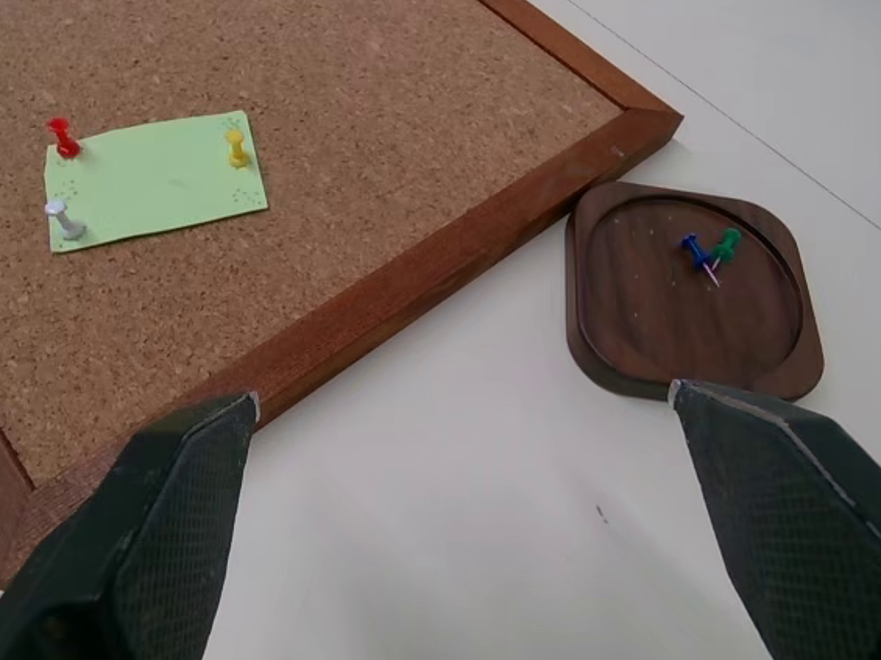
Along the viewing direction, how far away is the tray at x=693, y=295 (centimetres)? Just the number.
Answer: 22.6
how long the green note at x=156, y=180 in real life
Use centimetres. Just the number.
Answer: 7.5
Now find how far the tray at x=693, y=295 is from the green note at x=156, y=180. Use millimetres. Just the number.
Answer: 202
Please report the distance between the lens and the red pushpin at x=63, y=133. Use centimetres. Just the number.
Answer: 21.8
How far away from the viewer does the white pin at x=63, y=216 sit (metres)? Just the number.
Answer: 0.201
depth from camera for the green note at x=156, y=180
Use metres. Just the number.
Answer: 0.222
